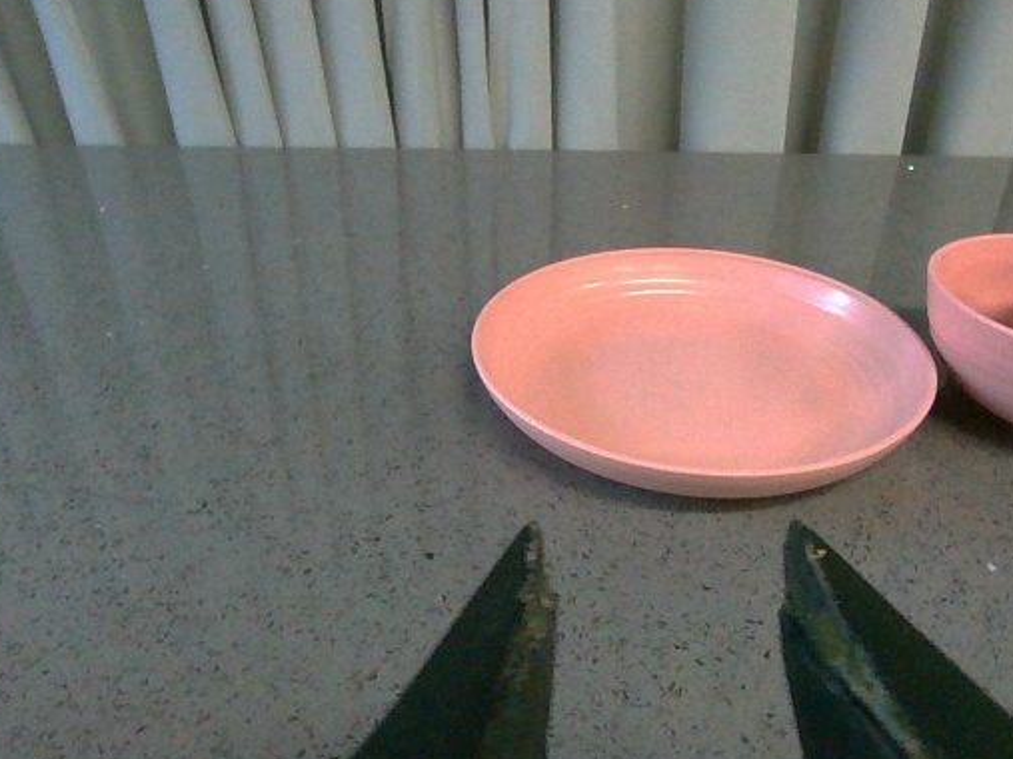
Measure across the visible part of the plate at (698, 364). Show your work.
Actual span ≈ 18.6 cm
Edges: (472, 357), (935, 388)
Apparent span = √((935 − 472)² + (388 − 357)²) = 464 px
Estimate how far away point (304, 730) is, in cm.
21.1
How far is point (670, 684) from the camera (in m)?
0.226
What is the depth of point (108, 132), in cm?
72.3
